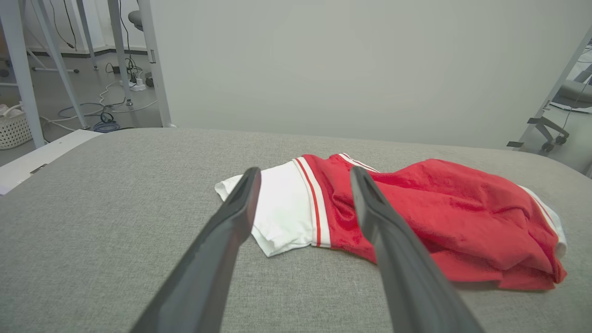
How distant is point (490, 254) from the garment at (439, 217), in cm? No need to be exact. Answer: Somewhere around 5 centimeters.
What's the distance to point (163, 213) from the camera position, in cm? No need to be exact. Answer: That's 25 centimeters.
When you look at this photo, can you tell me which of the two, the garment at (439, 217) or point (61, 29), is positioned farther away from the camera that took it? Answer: Point (61, 29), I'd say.
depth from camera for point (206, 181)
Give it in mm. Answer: Point (206, 181) sits about 299 millimeters away.
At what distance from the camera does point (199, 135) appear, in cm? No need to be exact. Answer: Somewhere near 42 centimeters.
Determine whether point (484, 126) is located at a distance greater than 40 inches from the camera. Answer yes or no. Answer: no
